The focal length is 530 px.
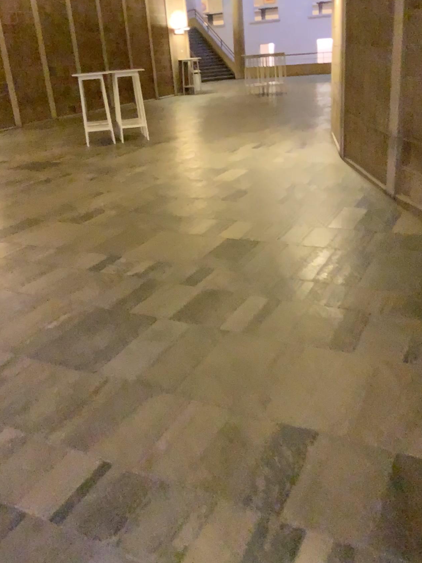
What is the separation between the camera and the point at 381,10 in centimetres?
476

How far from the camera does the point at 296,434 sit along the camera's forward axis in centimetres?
209

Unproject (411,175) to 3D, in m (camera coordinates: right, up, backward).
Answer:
(1.71, 0.90, -4.44)

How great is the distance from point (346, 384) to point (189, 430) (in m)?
0.73

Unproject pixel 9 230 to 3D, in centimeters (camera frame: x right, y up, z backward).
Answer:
(-184, 47, -485)

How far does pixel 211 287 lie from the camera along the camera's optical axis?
342 centimetres

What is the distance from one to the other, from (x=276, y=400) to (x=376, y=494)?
2.03 ft

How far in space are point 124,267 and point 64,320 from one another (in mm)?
800

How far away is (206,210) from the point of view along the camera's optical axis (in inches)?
194

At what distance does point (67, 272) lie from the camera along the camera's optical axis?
151 inches

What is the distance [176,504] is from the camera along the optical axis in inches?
71.5

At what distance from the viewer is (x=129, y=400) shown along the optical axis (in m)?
2.38

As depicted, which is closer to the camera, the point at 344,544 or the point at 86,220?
the point at 344,544

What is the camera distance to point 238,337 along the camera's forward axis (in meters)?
2.82

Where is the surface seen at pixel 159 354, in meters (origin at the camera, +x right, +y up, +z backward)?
(-0.26, -0.37, -2.71)

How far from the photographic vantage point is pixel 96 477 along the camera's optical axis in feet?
6.42

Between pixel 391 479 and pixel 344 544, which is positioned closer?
pixel 344 544

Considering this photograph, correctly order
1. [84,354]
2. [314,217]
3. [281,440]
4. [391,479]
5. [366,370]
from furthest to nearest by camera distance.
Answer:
[314,217] > [84,354] > [366,370] > [281,440] > [391,479]

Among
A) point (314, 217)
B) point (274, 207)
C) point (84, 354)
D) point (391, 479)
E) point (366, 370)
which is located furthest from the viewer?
point (274, 207)

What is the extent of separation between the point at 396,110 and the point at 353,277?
2021 mm

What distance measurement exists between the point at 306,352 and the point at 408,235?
1.87 metres

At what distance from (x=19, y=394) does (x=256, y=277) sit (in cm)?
167

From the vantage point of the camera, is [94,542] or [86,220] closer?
[94,542]
